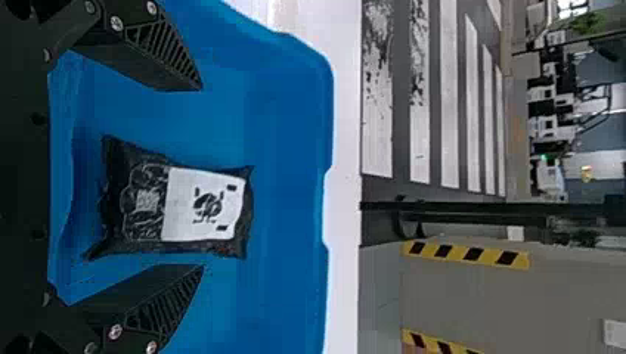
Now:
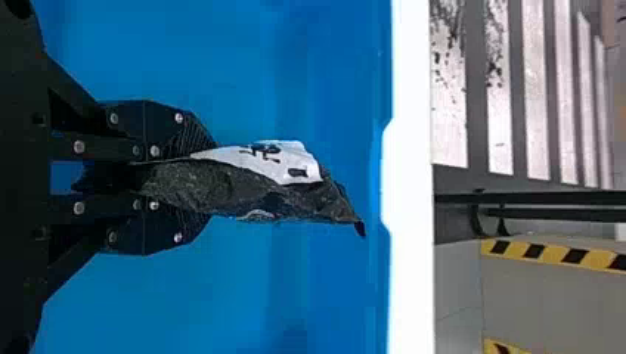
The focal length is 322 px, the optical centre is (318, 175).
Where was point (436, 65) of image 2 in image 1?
[367, 84]
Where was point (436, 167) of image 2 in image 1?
[366, 177]
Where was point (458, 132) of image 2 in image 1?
[385, 145]
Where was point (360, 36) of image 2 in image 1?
[310, 105]
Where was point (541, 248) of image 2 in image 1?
[448, 248]
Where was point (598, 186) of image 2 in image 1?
[496, 193]
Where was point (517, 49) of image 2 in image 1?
[435, 71]
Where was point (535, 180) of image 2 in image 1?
[447, 188]
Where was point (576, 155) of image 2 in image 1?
[480, 166]
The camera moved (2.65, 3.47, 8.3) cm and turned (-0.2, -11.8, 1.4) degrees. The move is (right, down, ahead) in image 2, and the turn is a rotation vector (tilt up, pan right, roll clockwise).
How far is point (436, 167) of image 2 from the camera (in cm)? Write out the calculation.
Match in image 1: (366, 177)
Lens distortion: small
Without the rotation = (366, 177) rotated by (0.2, 11.8, -1.4) degrees = (437, 174)
Disparity in y = 174 - 167 = 7 px, too small to triangulate
Depth ≈ 181.0 cm
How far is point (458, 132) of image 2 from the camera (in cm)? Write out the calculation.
Match in image 1: (385, 145)
Lens distortion: small
Without the rotation = (385, 145) rotated by (0.2, 11.8, -1.4) degrees = (458, 139)
Disparity in y = 139 - 132 = 7 px, too small to triangulate
Depth ≈ 198.7 cm
